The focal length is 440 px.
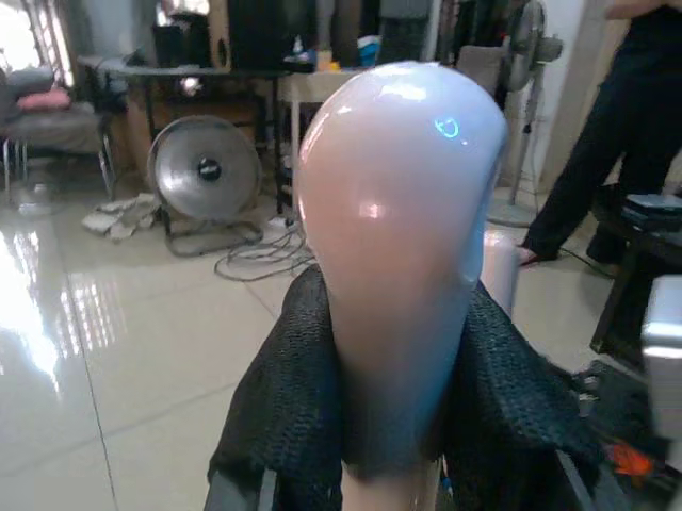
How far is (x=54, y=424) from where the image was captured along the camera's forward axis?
886mm

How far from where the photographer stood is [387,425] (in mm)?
69

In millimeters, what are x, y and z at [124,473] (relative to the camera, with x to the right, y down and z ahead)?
(-414, 403, 803)

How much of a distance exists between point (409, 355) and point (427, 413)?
1.4 centimetres

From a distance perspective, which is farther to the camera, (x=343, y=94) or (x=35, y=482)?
(x=35, y=482)

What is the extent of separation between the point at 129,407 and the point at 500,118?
3.456ft

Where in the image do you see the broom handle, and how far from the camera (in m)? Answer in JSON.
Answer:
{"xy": [400, 245], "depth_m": 0.058}

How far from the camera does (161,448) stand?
2.783 feet

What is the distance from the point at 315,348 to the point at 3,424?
3.678ft

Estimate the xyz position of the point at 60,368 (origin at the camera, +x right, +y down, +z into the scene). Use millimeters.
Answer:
(-680, 265, 1022)

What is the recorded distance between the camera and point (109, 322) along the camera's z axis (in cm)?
119.6

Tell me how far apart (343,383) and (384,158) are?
0.04 meters

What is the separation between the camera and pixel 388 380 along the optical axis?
6.4 cm

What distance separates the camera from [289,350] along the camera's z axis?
2.57 inches

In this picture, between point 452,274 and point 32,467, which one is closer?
point 452,274

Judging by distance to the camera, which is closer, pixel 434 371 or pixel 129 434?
pixel 434 371

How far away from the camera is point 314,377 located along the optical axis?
63 mm

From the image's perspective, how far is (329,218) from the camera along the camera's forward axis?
0.06m
